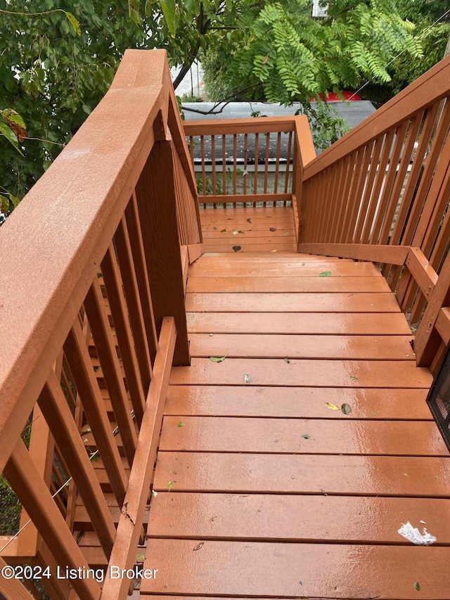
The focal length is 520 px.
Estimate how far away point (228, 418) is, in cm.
173.2
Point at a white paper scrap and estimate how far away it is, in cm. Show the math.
Position in the image: (416, 535)
Edges: (400, 527), (434, 542)
Size in the image = √((434 - 400)² + (542 - 527)²) = 37 px
Physical size ≈ 10.1 cm
Depth = focal length · physical size / size in the image = 520 · 10.1 / 37 = 141.9 cm
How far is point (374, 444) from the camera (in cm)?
163.6
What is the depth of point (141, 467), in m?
1.386
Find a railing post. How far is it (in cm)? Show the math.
Position in the image: (163, 242)
Edges: (155, 143), (178, 364)
Size in the image = √((178 - 155)² + (364 - 143)²) = 222 px
Physical size ≈ 65.5 cm
Depth = focal length · physical size / size in the image = 520 · 65.5 / 222 = 153.4 cm
